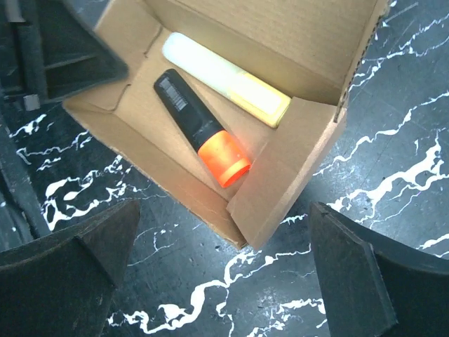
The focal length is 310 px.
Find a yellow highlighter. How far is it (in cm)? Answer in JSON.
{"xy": [254, 95], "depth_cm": 21.0}
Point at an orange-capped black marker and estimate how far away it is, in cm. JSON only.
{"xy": [220, 154], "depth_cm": 21.2}
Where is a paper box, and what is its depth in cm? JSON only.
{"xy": [295, 41], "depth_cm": 15.0}
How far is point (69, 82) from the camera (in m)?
0.22
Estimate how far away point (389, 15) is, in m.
0.23
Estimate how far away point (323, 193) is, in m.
0.24
